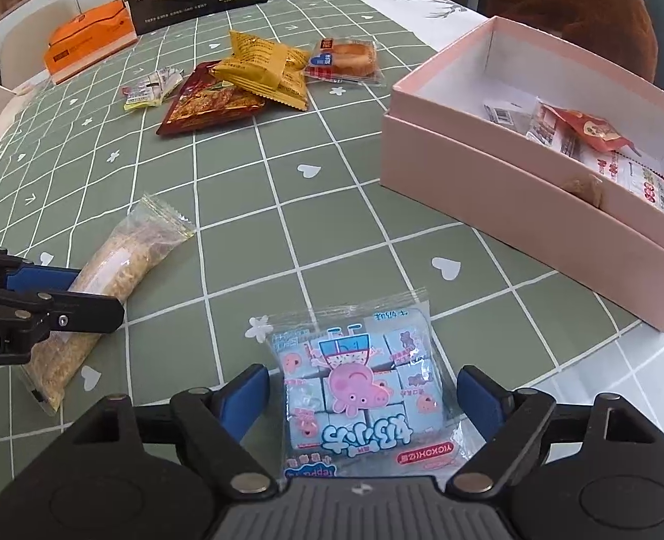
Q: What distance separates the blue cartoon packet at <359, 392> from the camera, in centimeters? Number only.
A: 12.3
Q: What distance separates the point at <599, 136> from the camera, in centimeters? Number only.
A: 21.3
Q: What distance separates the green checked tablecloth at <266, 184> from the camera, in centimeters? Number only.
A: 23.4
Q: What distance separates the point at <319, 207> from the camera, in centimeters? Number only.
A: 22.0
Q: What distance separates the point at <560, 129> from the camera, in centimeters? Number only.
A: 23.0
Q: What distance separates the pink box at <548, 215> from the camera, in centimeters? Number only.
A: 16.3
